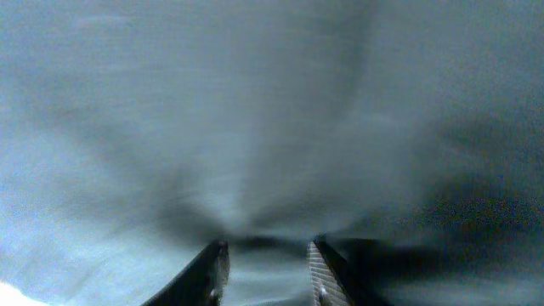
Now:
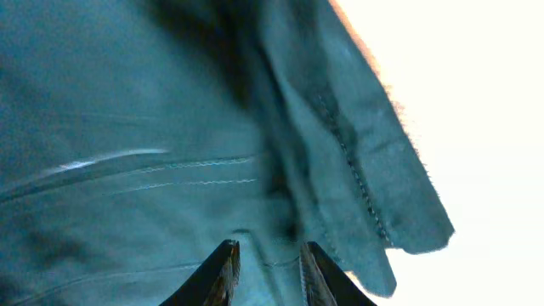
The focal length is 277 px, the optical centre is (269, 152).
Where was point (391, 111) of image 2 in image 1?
out of view
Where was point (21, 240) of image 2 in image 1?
out of view
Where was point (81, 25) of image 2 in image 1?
out of view
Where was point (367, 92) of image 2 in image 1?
out of view
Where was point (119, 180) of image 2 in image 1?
out of view
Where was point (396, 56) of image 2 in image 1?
out of view
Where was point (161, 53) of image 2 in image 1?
out of view
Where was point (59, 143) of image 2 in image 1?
out of view
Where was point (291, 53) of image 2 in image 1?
out of view
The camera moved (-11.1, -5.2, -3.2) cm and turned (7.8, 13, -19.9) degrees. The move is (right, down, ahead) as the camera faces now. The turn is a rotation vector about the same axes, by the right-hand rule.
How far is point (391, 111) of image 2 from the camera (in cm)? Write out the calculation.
In image 1: out of view, so can't triangulate
Estimated depth ≈ 11.2 cm
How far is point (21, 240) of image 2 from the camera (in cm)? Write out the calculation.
In image 1: out of view, so can't triangulate
Estimated depth ≈ 16.1 cm
